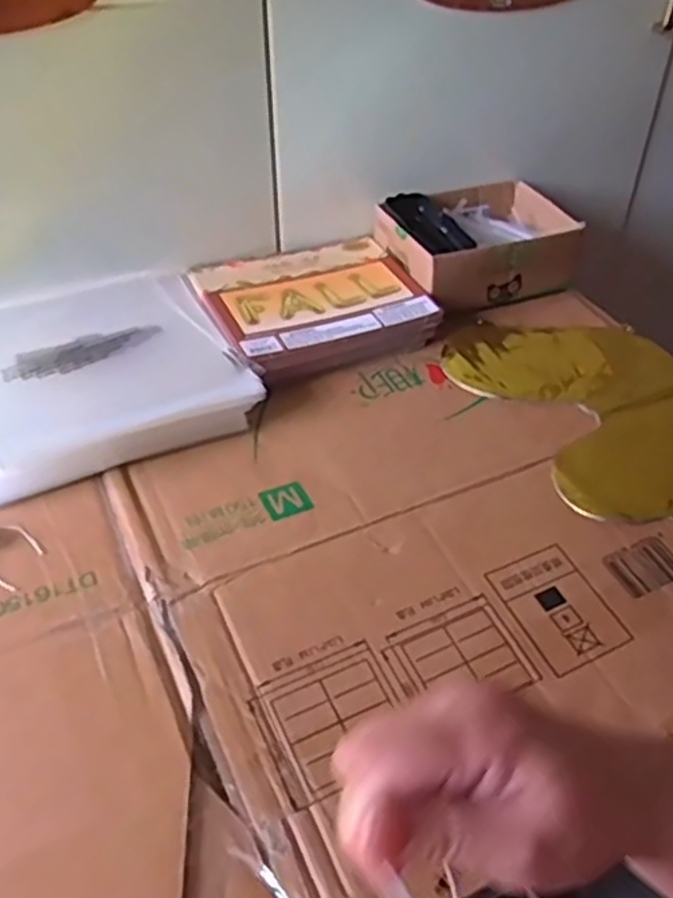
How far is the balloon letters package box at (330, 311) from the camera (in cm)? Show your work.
Edge pixels: (187, 274), (441, 319)
Actual span ≈ 24.6 cm
Apparent span = √((441 − 187)² + (319 − 274)²) = 258 px
Focal length ≈ 790 px
Distance = focal length × actual span / apparent span = 790 × 24.6 / 258 = 75.3 cm
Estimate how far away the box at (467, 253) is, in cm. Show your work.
Edge pixels: (382, 246), (584, 223)
Actual span ≈ 21.3 cm
Apparent span = √((584 − 382)² + (246 − 223)²) = 203 px
Distance = focal length × actual span / apparent span = 790 × 21.3 / 203 = 82.9 cm
